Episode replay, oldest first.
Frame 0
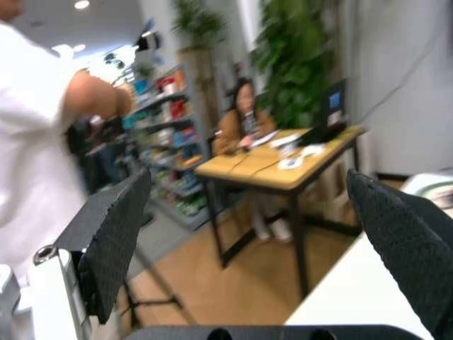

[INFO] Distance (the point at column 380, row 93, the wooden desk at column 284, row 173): 1.7 m
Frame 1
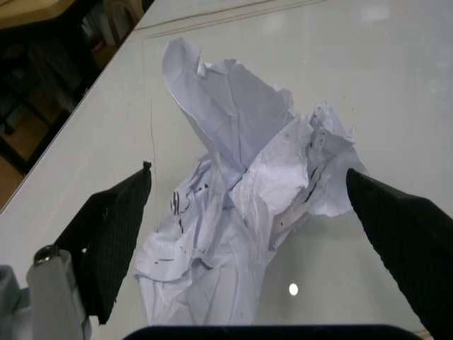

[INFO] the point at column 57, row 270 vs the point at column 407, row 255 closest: The point at column 57, row 270
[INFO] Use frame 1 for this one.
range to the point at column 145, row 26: 0.4 m
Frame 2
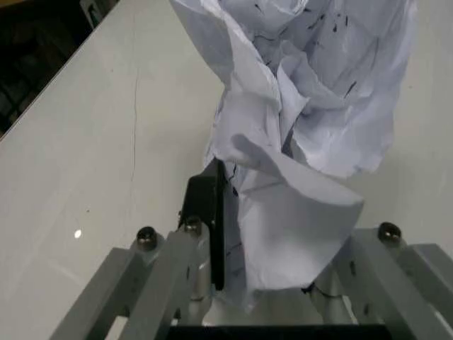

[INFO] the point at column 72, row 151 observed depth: 0.2 m
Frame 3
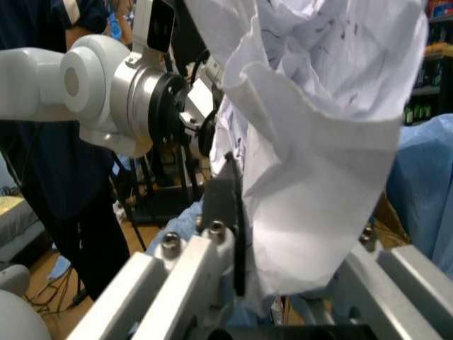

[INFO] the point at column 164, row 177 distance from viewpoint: 2.6 m
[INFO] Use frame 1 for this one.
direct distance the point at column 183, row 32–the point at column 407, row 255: 0.4 m
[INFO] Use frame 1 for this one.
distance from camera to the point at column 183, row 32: 0.4 m
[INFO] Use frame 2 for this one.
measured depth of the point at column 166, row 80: 0.2 m
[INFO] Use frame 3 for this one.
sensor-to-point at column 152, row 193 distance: 2.4 m
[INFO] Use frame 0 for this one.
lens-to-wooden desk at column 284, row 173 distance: 1.3 m
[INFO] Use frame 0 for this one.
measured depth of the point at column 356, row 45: 2.3 m
